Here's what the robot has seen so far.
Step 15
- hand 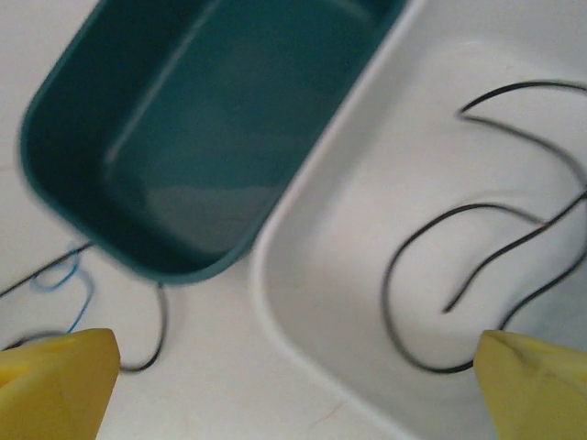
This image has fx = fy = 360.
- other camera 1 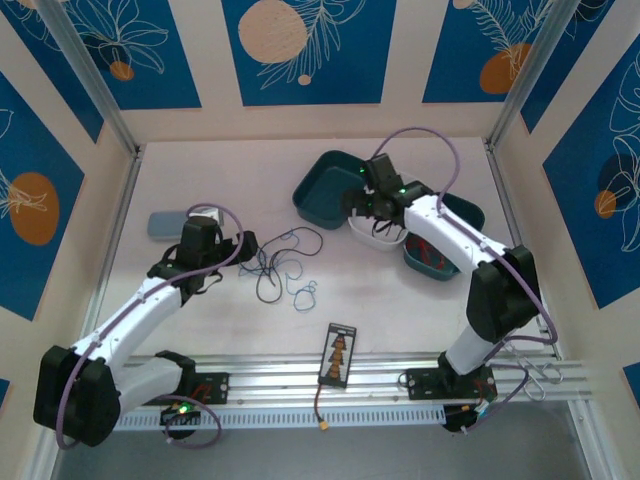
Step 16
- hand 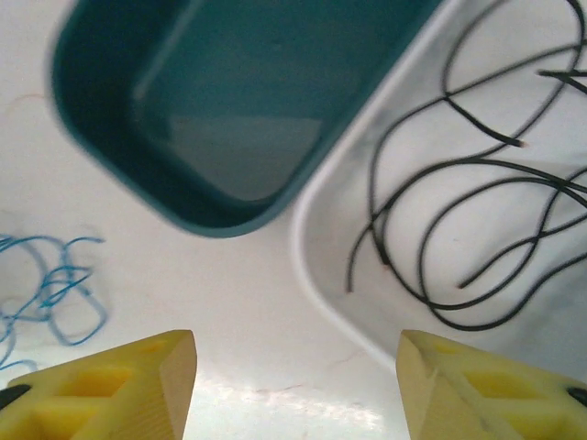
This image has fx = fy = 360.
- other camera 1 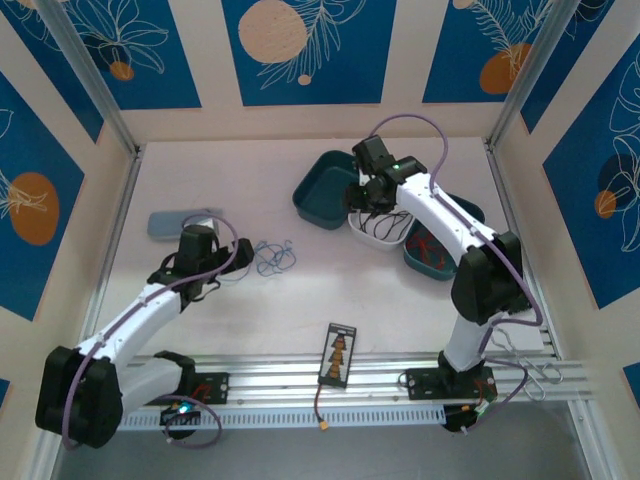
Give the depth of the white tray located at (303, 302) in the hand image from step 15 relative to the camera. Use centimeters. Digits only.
23.5
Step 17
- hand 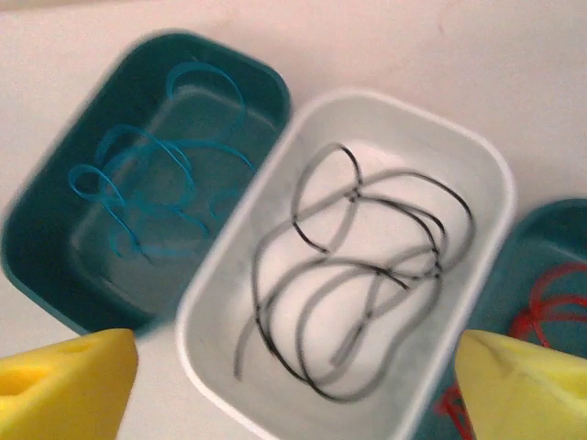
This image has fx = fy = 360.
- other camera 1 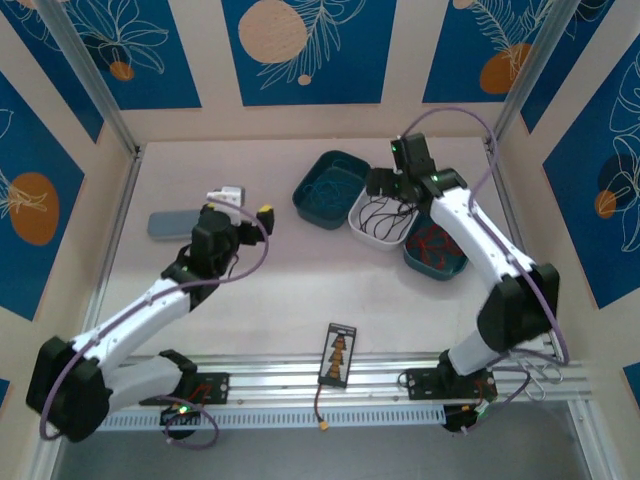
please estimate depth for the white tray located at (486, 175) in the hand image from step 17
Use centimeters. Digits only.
25.7
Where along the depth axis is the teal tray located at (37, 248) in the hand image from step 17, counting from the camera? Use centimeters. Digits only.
29.8
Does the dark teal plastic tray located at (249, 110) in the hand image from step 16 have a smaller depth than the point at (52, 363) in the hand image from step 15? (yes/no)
no
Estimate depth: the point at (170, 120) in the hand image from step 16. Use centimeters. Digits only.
25.7
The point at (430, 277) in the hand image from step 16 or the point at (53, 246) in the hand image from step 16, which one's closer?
point at (430, 277) in the hand image from step 16
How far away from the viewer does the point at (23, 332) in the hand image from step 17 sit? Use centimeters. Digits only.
32.2
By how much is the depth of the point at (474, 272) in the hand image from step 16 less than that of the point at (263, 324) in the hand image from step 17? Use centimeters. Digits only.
6.7
